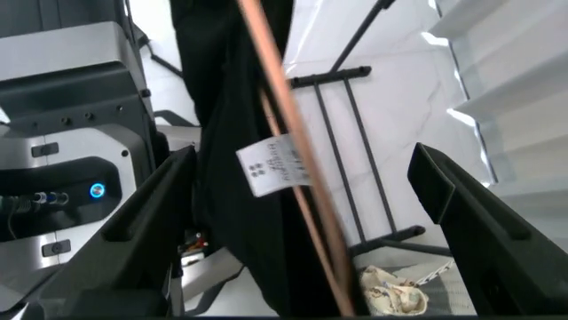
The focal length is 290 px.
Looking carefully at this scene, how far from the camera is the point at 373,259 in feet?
3.68

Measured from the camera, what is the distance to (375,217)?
45.68 inches

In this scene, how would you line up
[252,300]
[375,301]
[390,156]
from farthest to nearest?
[390,156]
[252,300]
[375,301]

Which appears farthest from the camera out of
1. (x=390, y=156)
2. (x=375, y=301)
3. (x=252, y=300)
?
(x=390, y=156)

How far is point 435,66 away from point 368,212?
0.78m

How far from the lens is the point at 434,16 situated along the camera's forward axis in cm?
140.9

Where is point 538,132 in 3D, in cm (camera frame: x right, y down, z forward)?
(98.4, -10.8, 108.9)

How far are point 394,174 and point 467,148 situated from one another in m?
0.40

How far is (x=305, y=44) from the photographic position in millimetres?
1250

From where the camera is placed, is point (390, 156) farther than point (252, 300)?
Yes

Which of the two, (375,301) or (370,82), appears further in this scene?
(370,82)

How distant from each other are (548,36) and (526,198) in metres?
0.58

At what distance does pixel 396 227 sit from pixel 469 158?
1.608 ft

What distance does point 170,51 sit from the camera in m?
1.12

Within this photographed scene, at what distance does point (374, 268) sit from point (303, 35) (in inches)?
38.82

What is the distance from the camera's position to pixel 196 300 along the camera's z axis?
79.8 centimetres

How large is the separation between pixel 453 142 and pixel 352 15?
741mm

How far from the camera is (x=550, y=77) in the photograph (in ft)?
3.22

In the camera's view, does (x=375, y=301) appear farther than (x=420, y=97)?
No

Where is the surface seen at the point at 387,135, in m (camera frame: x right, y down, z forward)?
(0.455, -0.109, 1.241)

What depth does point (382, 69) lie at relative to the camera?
1.30 metres

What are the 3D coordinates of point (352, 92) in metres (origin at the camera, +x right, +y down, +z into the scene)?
(0.308, -0.299, 1.248)

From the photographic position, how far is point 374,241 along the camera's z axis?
44.58 inches
